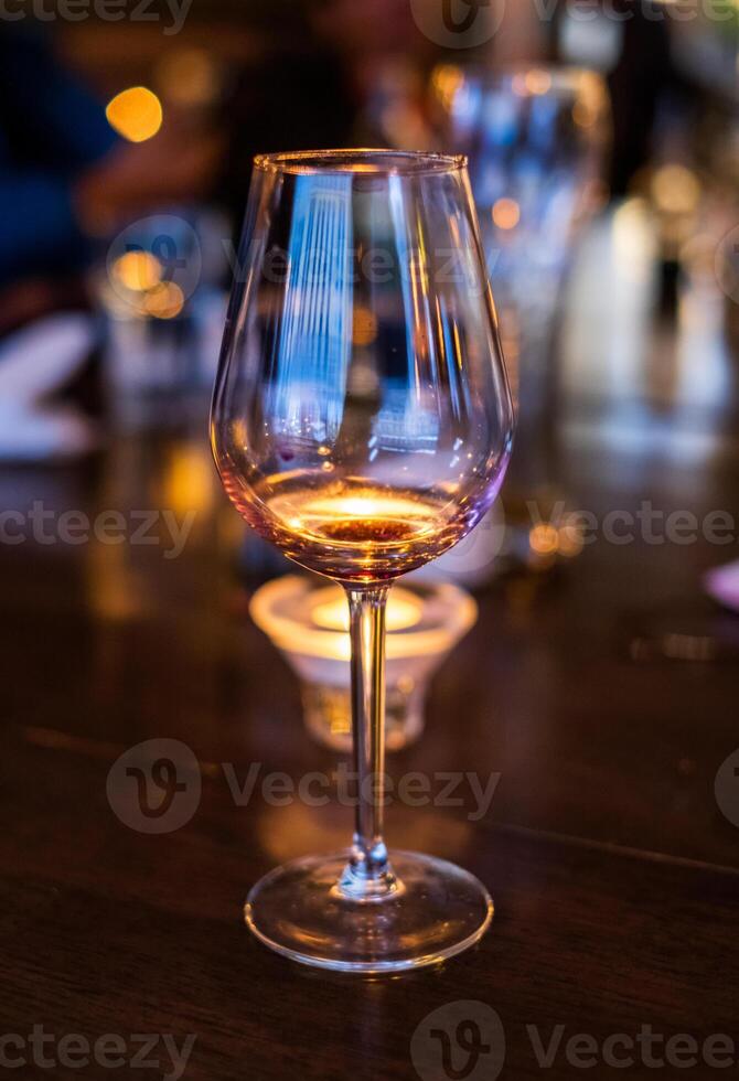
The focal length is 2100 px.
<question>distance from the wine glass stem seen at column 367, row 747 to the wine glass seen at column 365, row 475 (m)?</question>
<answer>0.069 metres</answer>
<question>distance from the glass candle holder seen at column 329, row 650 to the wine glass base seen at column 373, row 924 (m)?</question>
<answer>0.122 metres</answer>
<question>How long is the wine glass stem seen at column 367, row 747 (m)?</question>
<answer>0.079 metres, roughly.</answer>
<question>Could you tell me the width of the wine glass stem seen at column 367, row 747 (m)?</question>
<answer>Best guess: 0.007 metres.</answer>
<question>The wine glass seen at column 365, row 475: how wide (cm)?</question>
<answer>I'd say 6.9 centimetres.</answer>
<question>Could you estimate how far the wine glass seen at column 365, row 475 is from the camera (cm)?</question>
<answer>Maybe 53.0 centimetres.</answer>
